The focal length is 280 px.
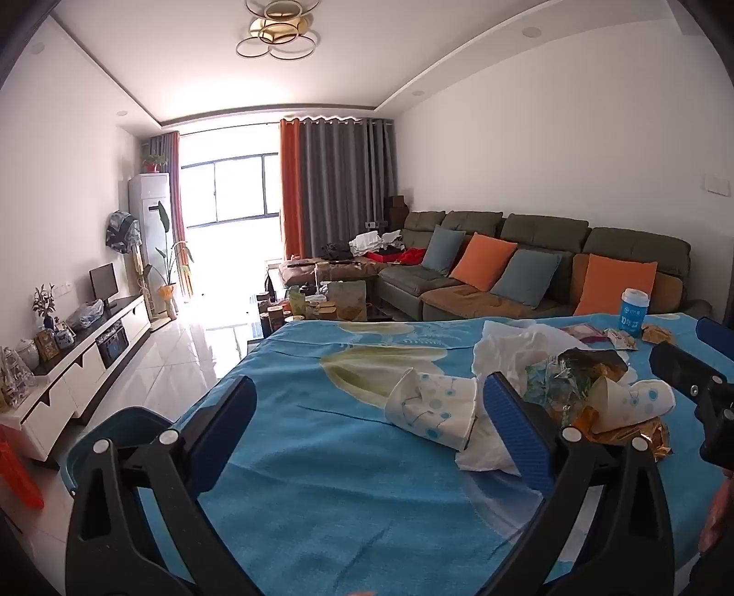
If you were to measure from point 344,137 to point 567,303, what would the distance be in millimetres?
3251

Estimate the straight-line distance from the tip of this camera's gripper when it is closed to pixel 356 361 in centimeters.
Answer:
22.0

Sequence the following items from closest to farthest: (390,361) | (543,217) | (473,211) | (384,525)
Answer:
1. (384,525)
2. (390,361)
3. (543,217)
4. (473,211)

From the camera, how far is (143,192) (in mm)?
2169

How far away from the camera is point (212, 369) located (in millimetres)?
1649

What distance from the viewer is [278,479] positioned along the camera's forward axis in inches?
6.67

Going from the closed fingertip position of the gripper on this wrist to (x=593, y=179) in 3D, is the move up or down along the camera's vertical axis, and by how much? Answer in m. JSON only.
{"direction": "up", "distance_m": 0.745}

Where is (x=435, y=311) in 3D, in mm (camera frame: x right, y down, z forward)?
(390, 99, 1677)

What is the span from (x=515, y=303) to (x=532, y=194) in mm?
914

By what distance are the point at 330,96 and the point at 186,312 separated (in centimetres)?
298.9

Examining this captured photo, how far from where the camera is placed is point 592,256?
110.6 centimetres

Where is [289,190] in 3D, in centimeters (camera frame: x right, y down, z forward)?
(-100.2, -129.8, 323.9)

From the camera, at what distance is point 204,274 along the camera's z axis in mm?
3377

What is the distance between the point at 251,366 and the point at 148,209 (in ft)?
10.310

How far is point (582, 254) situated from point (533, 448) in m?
1.624

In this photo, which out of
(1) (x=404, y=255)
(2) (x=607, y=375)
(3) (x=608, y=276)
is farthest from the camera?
(1) (x=404, y=255)

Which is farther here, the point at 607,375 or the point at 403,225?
the point at 403,225

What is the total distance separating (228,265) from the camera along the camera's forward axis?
138.07 inches

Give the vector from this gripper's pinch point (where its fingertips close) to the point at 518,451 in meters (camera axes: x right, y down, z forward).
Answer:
(0.048, 0.016, -0.059)

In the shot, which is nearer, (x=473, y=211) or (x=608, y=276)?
(x=608, y=276)

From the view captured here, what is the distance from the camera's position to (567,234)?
1.360m

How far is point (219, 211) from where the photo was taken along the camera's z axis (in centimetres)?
326.1

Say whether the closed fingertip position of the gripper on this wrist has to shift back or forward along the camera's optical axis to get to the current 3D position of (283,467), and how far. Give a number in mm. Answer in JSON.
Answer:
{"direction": "forward", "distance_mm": 52}

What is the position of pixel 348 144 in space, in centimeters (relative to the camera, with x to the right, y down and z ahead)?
(-28.4, -198.6, 333.8)

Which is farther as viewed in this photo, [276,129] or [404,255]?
[276,129]

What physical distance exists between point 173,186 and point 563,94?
397.2cm

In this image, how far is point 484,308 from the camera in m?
1.379
